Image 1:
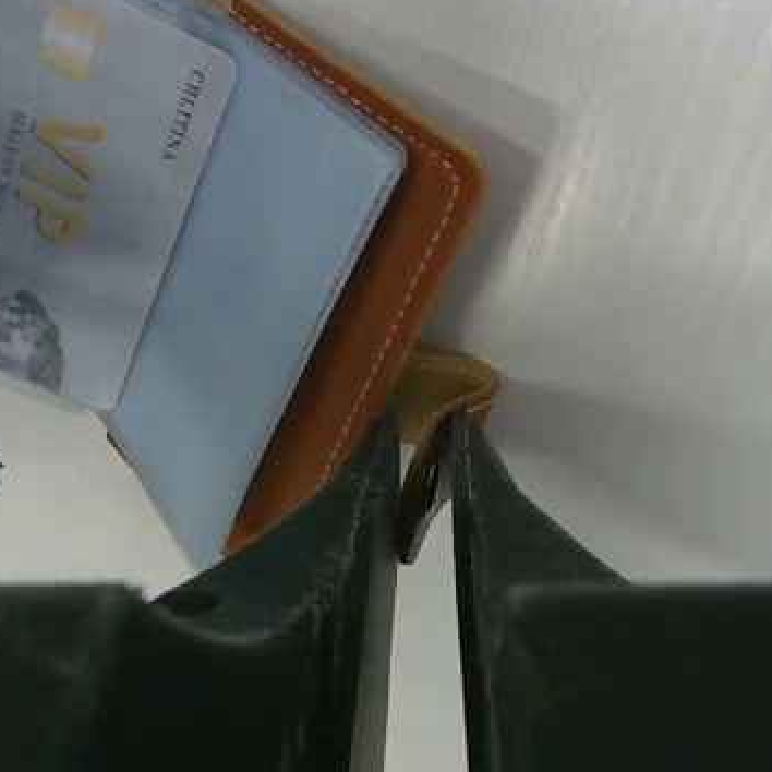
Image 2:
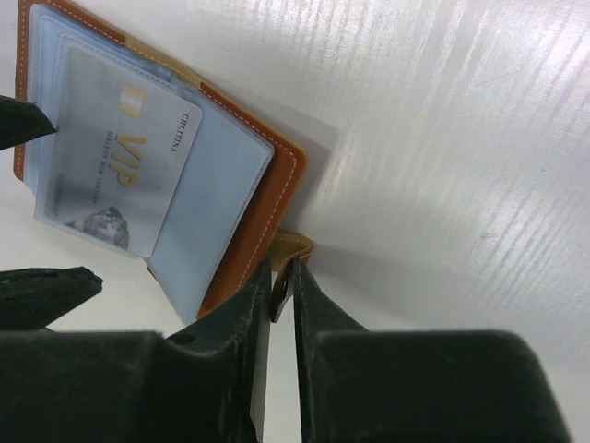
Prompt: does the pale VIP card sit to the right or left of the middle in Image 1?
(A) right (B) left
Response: (B) left

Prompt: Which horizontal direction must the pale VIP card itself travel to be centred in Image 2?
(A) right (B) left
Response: (A) right

